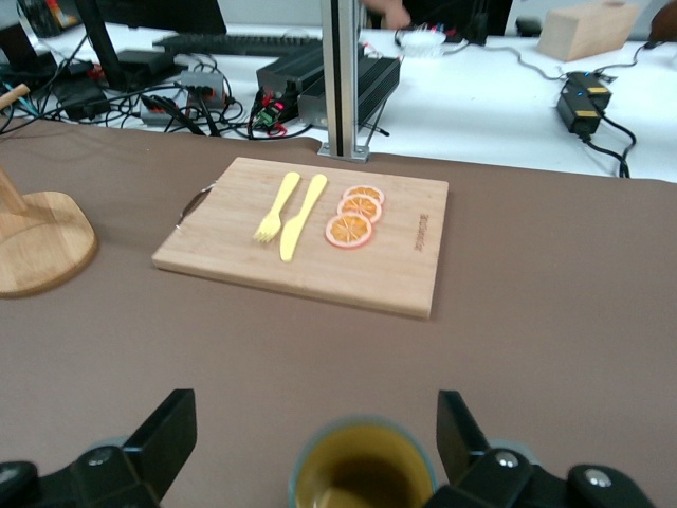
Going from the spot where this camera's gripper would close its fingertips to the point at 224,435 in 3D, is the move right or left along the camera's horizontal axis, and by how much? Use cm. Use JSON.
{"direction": "left", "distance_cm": 8.8}

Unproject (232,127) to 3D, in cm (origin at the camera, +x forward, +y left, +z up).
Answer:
(76.9, 20.6, 24.6)

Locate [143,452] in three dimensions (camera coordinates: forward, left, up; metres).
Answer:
(0.116, 0.056, -0.055)

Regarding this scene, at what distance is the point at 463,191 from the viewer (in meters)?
0.581

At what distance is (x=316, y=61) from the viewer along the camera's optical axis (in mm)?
848

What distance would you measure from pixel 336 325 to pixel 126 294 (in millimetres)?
246

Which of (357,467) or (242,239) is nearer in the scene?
(357,467)

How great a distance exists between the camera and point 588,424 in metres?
0.340

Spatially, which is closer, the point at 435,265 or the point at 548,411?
the point at 548,411

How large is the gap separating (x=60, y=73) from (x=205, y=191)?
0.667 metres

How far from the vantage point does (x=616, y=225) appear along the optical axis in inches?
20.38

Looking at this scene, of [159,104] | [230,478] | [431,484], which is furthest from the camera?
[159,104]

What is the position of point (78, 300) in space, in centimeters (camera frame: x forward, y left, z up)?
(46.1, 29.8, -4.7)

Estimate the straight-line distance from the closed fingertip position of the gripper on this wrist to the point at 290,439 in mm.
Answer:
199

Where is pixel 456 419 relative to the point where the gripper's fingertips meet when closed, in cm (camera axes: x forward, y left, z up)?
(-3.7, -4.6, 1.2)

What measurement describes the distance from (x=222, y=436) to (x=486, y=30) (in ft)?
3.788

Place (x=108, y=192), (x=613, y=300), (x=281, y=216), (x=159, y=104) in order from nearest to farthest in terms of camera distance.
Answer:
(x=613, y=300) < (x=281, y=216) < (x=108, y=192) < (x=159, y=104)

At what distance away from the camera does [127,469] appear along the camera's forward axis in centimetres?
10.5

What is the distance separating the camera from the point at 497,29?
3.688 feet

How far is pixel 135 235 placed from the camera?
1.770 feet

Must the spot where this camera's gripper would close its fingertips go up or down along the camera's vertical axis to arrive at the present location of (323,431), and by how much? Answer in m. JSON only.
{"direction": "down", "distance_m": 0.083}

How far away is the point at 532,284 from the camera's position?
0.454 m

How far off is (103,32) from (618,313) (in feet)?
3.558

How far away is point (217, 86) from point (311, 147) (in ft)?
1.000

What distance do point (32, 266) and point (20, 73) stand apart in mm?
731

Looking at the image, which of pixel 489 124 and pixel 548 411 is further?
pixel 489 124

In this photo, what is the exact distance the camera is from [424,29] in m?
1.119
